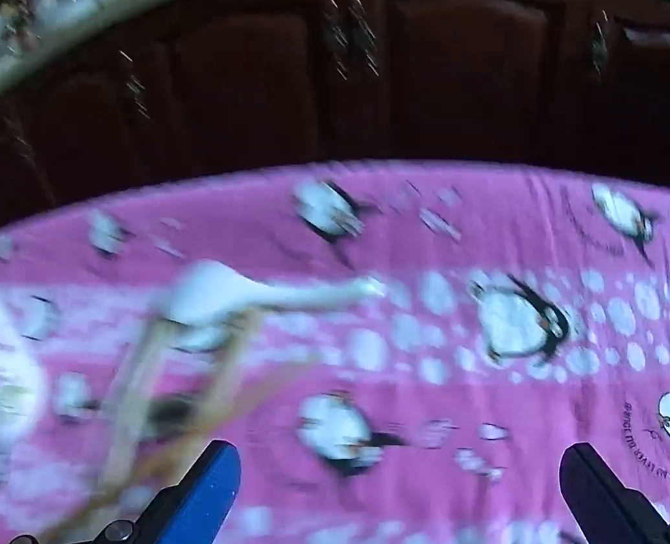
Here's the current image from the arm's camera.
For this image, determine the depth of point (643, 335).
Answer: Approximately 17 cm
am i right that point (154, 511) is further from camera than point (446, 356)
Answer yes or no.
Answer: No
Is point (595, 21) less than 20 cm away from where the picture was taken? Answer yes or no.
Answer: No
